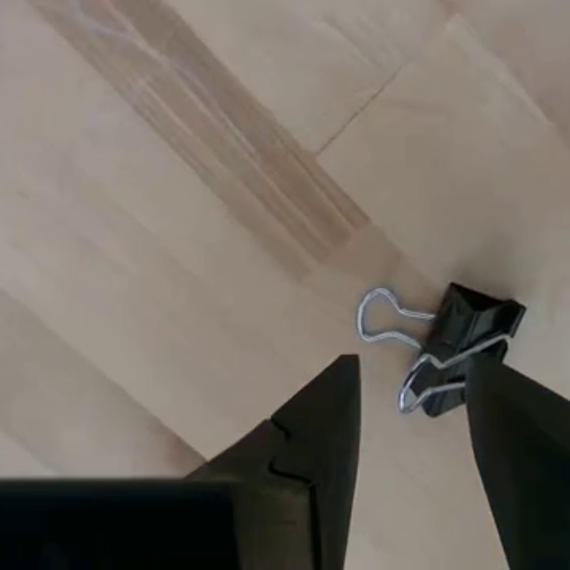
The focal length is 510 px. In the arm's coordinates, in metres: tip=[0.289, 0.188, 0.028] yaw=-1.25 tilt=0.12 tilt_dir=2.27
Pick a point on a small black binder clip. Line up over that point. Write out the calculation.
Small black binder clip: pixel (467, 336)
Going straight down, the gripper lands at: (414, 306)
Gap right in the picture ≈ 0.015 m
Gap up in the picture ≈ -0.004 m
Picture right, in the arm's axes = (cos(yaw), sin(yaw)) = (cos(-1.25), sin(-1.25)) = (0.315, -0.949)
Picture up, in the arm's axes = (-sin(yaw), cos(yaw)) = (0.949, 0.315)
Move = gap right × picture right + gap up × picture up = 0.015 × (0.315, -0.949) + (-0.004) × (0.949, 0.315) = (0.001, -0.015) m
New position = tip + move = (0.289, 0.188) + (0.001, -0.015) = (0.290, 0.173) m
Length of the move = √(0.001² + (-0.015)²) = 0.015 m
Lined up before the move (within 0.02 m)? 0.015 < 0.02, so yes
